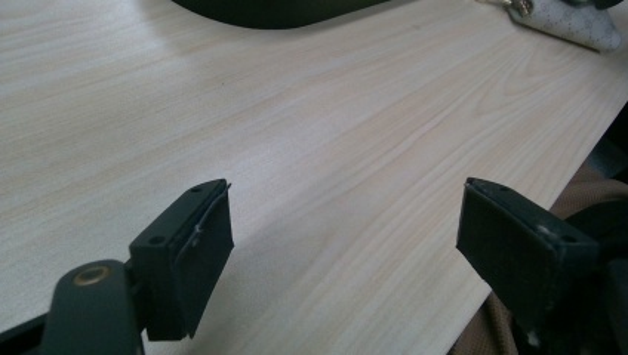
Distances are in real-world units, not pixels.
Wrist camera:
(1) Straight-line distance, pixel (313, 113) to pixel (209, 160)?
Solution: Around 62 millimetres.
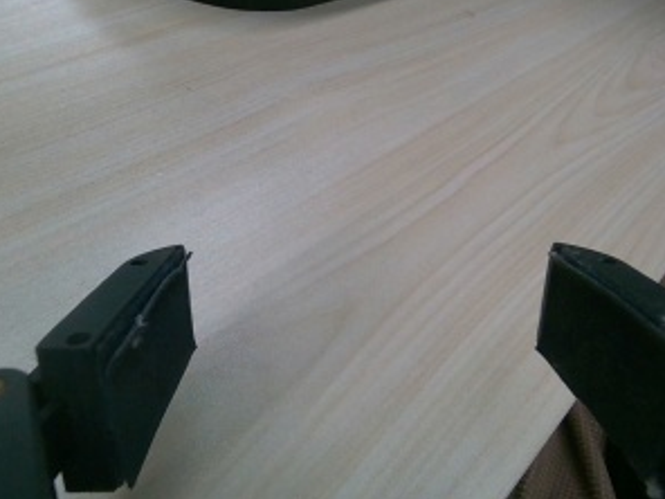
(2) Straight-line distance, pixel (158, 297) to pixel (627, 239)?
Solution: Around 205 millimetres.
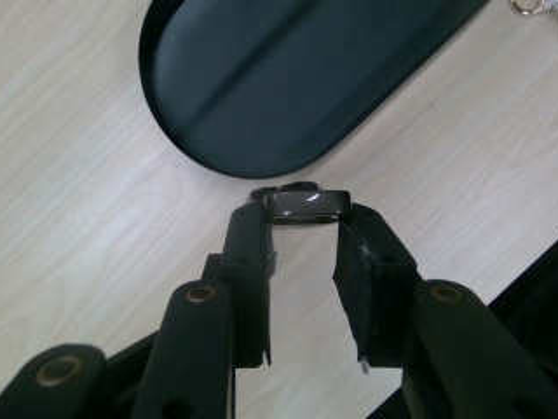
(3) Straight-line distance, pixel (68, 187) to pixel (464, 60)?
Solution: Around 309 millimetres.
